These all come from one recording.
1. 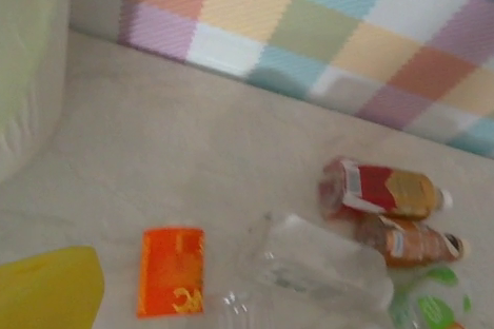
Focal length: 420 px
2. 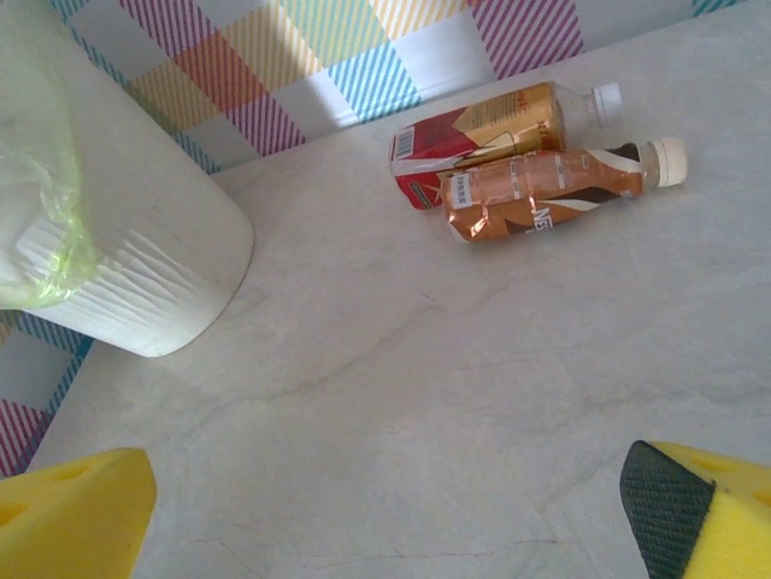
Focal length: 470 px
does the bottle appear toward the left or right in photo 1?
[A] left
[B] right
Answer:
[B] right
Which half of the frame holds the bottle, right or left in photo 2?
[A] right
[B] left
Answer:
[A] right
